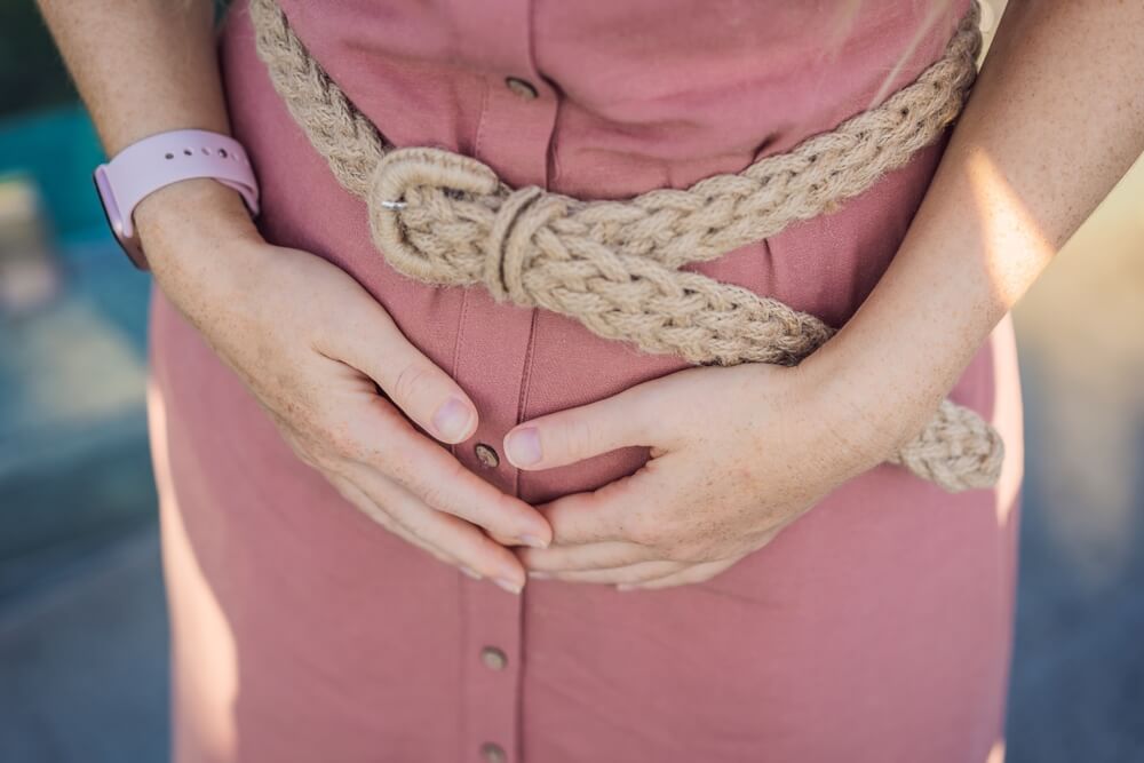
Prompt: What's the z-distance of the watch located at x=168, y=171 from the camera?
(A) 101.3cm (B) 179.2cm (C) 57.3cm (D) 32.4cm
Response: C

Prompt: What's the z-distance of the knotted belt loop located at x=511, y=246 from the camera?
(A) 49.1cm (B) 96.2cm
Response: A

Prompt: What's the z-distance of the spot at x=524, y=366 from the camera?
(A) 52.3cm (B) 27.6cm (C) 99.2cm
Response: A

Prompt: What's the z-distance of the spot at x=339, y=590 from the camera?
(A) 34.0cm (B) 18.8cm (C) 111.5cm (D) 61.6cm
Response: D

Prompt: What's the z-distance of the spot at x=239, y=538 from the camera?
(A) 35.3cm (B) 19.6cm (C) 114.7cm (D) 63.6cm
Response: D

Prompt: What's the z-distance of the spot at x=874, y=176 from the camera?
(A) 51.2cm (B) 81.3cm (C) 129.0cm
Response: A

